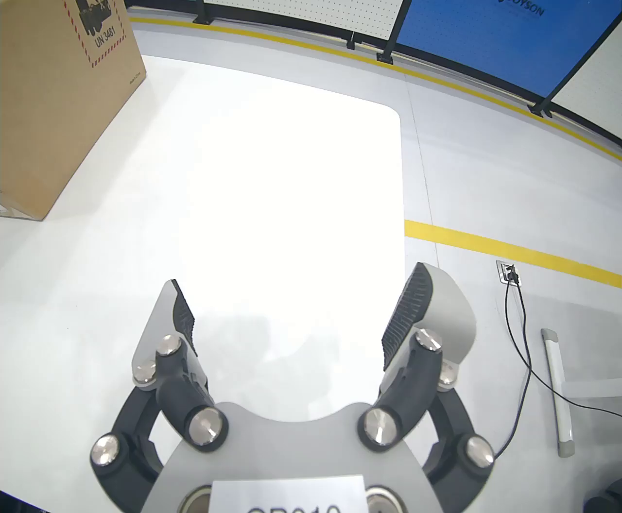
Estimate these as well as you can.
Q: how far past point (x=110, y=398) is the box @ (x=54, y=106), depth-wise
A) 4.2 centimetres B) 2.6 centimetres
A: A
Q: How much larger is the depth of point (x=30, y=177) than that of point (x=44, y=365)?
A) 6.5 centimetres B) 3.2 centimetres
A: B
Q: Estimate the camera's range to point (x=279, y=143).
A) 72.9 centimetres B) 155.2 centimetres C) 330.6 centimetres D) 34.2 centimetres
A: D
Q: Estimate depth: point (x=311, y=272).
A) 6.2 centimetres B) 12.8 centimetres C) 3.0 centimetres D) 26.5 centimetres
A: D
